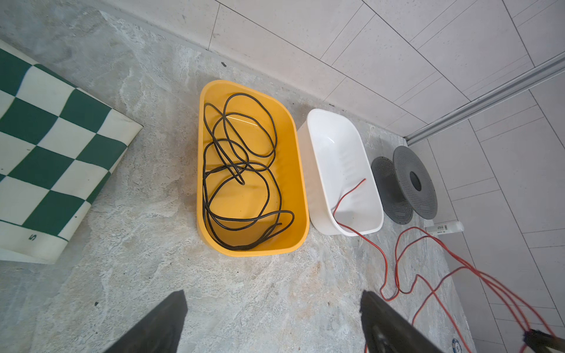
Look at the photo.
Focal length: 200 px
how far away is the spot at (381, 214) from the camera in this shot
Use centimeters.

I'd estimate 40.6 centimeters.

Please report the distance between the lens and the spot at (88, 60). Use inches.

It's roughly 10.8 inches from the lens.

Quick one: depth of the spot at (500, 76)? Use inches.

22.0 inches.

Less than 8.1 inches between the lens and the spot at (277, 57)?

No

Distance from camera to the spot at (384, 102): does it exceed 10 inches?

Yes

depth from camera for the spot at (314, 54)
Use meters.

I'd estimate 0.451 meters.

